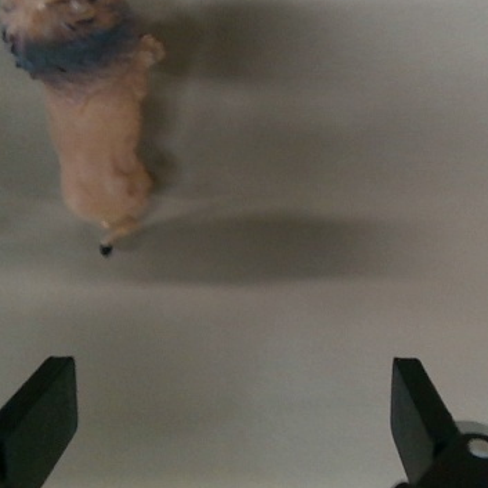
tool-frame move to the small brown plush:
4.1 centimeters left / 9.9 centimeters up / 1.9 centimeters back.
